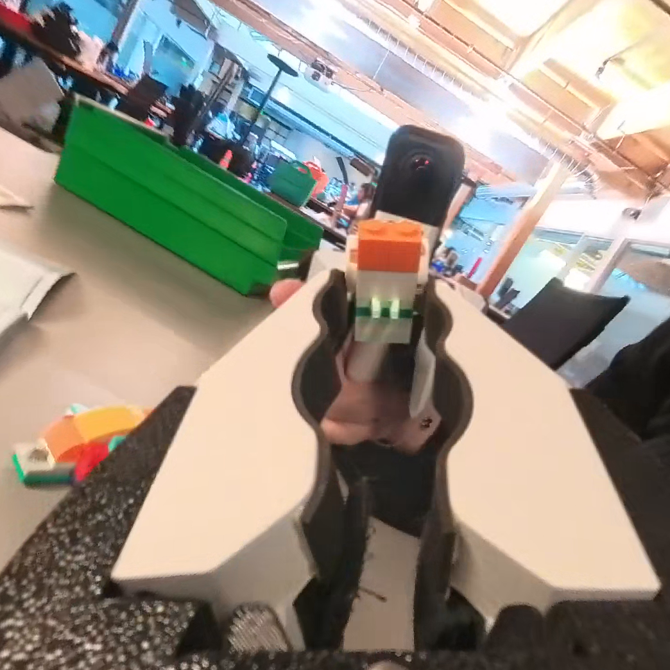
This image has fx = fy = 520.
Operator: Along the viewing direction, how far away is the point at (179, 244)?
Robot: Maybe 61.9 cm.
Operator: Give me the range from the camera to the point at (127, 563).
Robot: I'd say 6.8 cm.
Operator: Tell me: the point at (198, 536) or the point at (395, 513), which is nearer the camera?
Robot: I'd say the point at (198, 536).
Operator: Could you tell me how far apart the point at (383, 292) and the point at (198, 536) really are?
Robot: Best guess: 8.1 cm.
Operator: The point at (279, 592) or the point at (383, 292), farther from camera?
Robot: The point at (383, 292) is more distant.
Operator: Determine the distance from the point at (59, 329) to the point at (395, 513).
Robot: My estimate is 23.7 cm.
